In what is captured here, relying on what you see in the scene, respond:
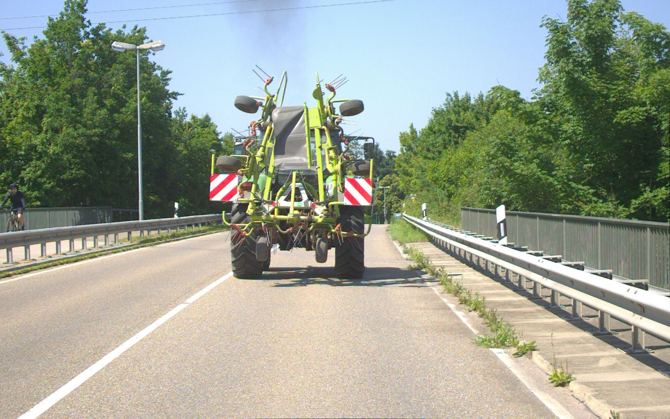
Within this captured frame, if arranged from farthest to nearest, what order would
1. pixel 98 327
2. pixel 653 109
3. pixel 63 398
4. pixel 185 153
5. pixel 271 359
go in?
1. pixel 185 153
2. pixel 653 109
3. pixel 98 327
4. pixel 271 359
5. pixel 63 398

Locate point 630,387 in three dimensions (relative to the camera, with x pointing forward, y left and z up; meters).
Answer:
(8.93, -2.22, -1.35)

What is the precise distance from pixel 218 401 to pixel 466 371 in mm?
2523

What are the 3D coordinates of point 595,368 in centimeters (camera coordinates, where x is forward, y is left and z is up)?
(994, -218, -135)

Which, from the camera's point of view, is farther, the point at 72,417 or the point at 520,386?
the point at 520,386

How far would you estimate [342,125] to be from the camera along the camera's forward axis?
62.4 ft

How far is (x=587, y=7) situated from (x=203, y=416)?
20.4m

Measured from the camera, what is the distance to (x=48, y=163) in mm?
46985

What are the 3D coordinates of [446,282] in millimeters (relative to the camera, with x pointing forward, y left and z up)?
(20168, -1924, -1300)

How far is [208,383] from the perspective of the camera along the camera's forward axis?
380 inches

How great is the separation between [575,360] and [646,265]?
379 centimetres

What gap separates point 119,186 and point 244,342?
4618cm

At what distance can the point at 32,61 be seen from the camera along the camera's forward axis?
2105 inches

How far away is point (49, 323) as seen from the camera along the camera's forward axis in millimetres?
13976

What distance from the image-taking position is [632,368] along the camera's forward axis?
9.80m

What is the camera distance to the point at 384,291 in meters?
18.4

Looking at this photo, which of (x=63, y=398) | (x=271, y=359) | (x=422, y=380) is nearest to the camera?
(x=63, y=398)

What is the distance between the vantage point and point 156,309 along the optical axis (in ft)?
50.8

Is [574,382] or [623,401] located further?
[574,382]

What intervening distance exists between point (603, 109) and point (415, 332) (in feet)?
41.1

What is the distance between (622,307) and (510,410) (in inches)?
80.1

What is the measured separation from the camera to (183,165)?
7229cm

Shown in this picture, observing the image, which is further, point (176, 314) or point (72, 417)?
point (176, 314)
